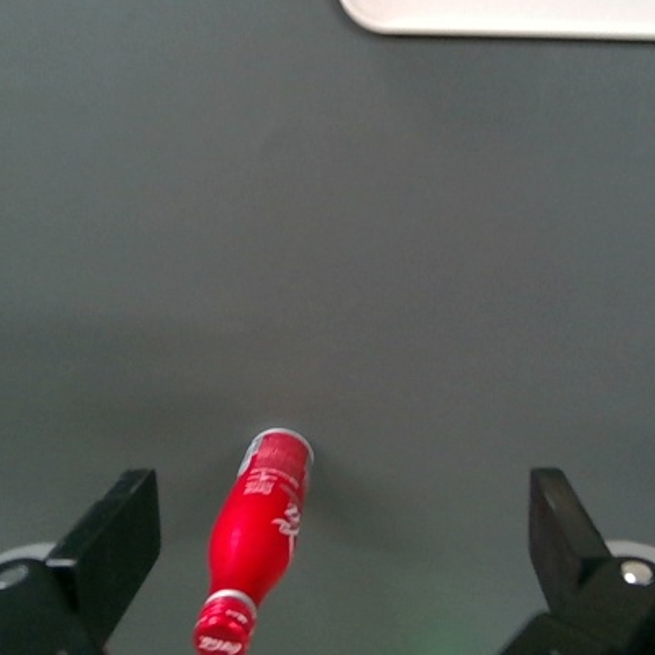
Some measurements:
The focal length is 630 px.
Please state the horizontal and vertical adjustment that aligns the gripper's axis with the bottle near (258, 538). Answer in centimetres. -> left by 6 / down by 13
